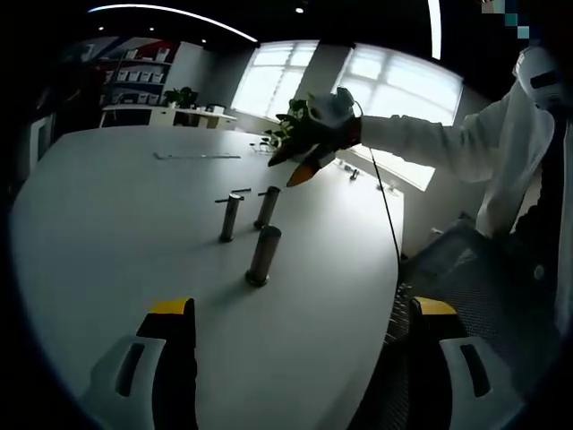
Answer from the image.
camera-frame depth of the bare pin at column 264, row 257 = 7.0 inches
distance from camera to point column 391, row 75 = 72.9 inches
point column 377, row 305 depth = 8.9 inches
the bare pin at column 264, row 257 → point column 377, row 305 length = 6.7 inches
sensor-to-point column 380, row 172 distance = 89.6 inches
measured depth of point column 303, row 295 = 8.0 inches
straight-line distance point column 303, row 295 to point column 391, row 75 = 116.8 inches
